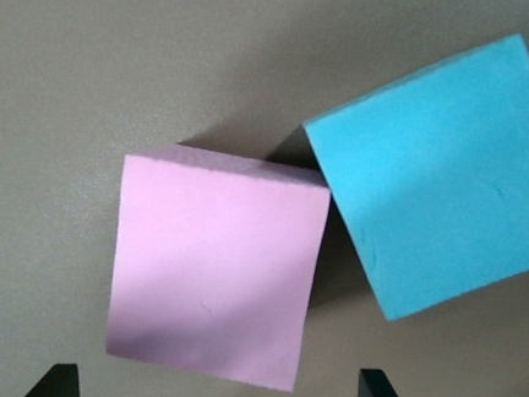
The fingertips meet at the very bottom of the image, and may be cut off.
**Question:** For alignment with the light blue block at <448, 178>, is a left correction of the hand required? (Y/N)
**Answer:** N

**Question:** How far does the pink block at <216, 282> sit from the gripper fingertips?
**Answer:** Around 50 mm, I'd say.

